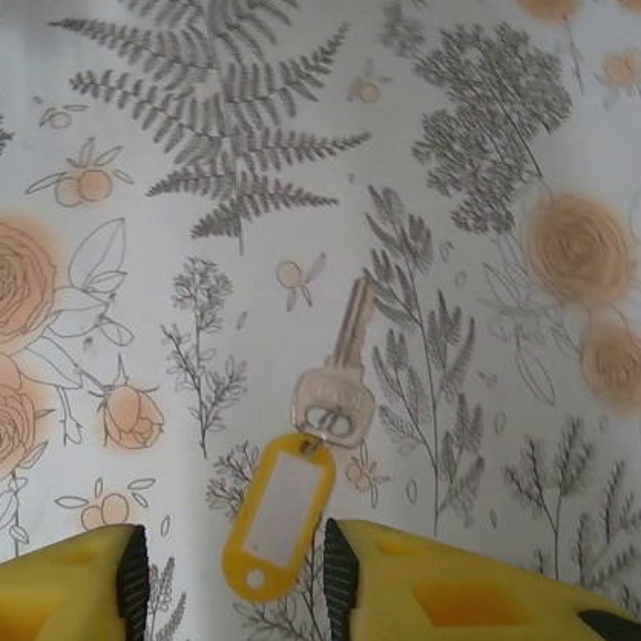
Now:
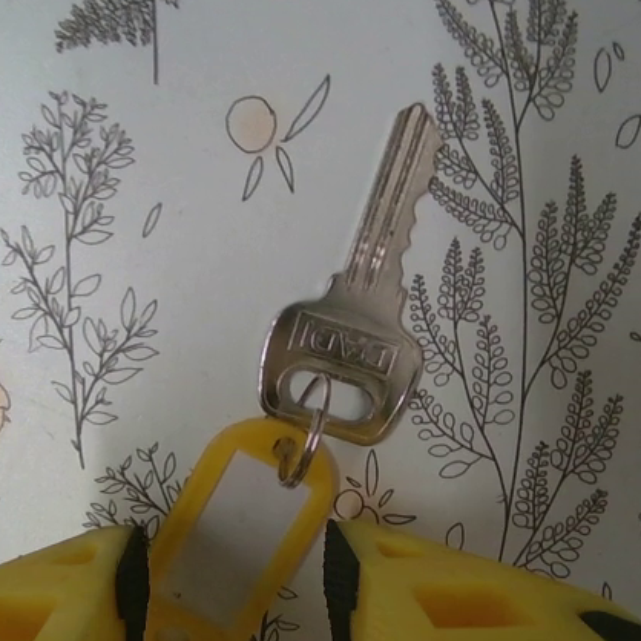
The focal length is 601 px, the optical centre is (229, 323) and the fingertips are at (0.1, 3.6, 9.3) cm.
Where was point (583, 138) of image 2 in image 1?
[441, 282]
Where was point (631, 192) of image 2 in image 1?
[466, 306]
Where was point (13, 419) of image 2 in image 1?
[165, 430]
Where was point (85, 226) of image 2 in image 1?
[207, 323]
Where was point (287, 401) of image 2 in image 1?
[307, 423]
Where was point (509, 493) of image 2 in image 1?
[435, 461]
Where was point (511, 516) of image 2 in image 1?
[438, 474]
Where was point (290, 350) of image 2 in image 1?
[307, 397]
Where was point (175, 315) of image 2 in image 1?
[255, 369]
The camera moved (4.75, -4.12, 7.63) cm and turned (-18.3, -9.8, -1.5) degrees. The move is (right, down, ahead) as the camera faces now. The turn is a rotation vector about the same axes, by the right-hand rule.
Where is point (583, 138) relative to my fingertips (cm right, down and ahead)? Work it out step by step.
In image 1: (441, 282)
Lens distortion: small
Without the rotation = (441, 282) rotated by (18.3, 9.8, 1.5) degrees = (593, 73)
Parallax in y = 73 - 138 = -65 px
Pixels from centre = 73 - 323 = -250 px
Depth = (focal length × move down - pixels from centre × move ahead) / parallax = (601 × (-4.12) - (-250) × 7.63) / (-65) = (-2476.12 - (-1907.5)) / (-65) = -568.62 / (-65) = 8.7 cm
Right of the camera = (x - centre x) × depth / focal length = (583 - 229) × 8.7 / 601 = 5.1 cm
Down from the camera = (y - centre y) × depth / focal length = (138 - 323) × 8.7 / 601 = -2.7 cm
From the fingertips = (right, down, depth) - fingertips = (5.1, -2.7, 8.7) - (0.1, 3.6, 9.3) = (5.0, -6.3, -0.6) cm
Between the fingers? no
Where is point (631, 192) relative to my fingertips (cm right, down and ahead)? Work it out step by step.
In image 1: (466, 306)
Lens distortion: small
Without the rotation = (466, 306) rotated by (18.3, 9.8, 1.5) degrees = (619, 102)
Parallax in y = 102 - 192 = -90 px
Pixels from centre = 102 - 323 = -221 px
Depth = (focal length × move down - pixels from centre × move ahead) / parallax = (601 × (-4.12) - (-221) × 7.63) / (-90) = (-2476.12 - (-1686.23)) / (-90) = -789.89 / (-90) = 8.8 cm
Right of the camera = (x - centre x) × depth / focal length = (631 - 229) × 8.8 / 601 = 5.9 cm
Down from the camera = (y - centre y) × depth / focal length = (192 - 323) × 8.8 / 601 = -1.9 cm
From the fingertips = (right, down, depth) - fingertips = (5.9, -1.9, 8.8) - (0.1, 3.6, 9.3) = (5.8, -5.5, -0.5) cm
Between the fingers? no
